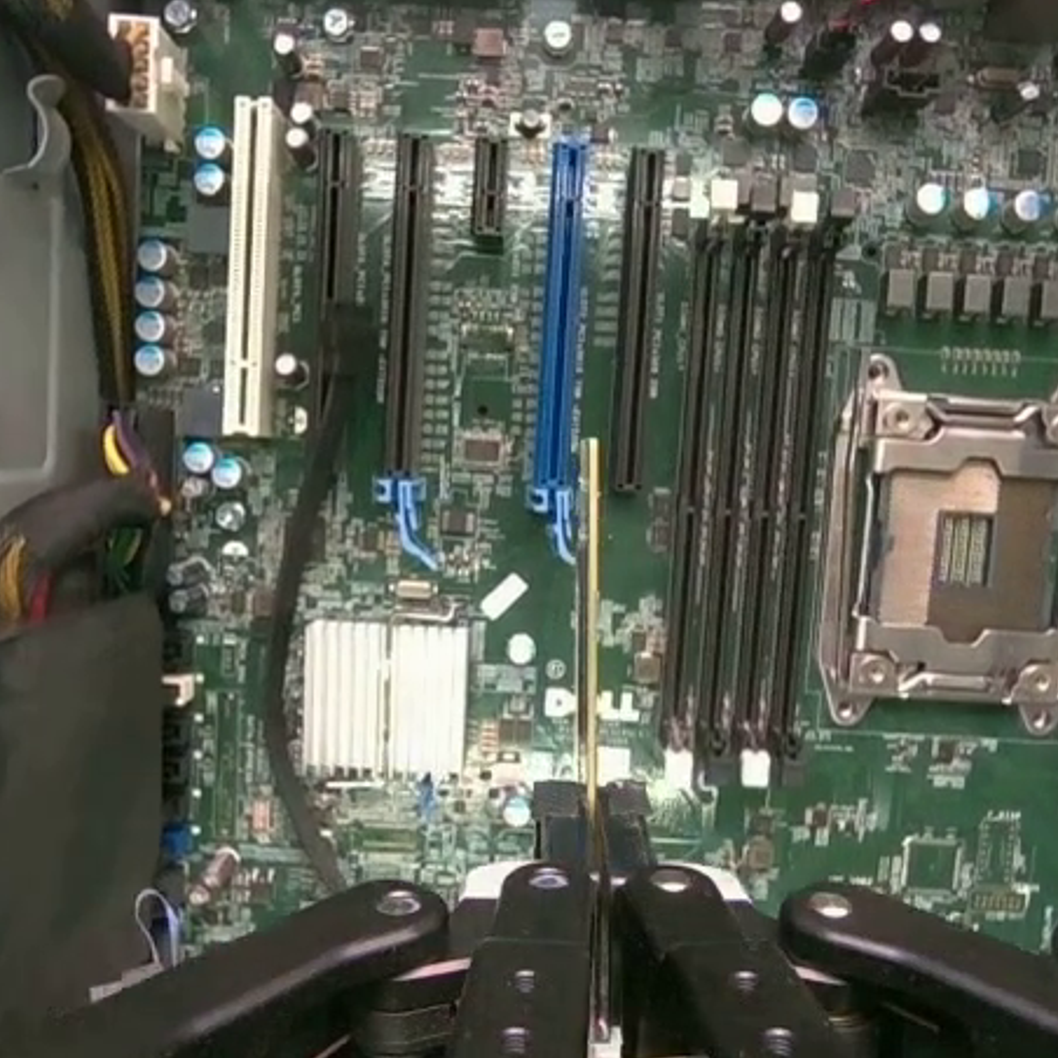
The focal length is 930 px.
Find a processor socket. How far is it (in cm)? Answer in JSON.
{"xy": [963, 537], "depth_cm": 25.3}
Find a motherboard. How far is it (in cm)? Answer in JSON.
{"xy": [806, 373], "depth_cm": 24.8}
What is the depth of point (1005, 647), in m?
0.253
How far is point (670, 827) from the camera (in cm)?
26.2
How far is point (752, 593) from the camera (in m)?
0.254
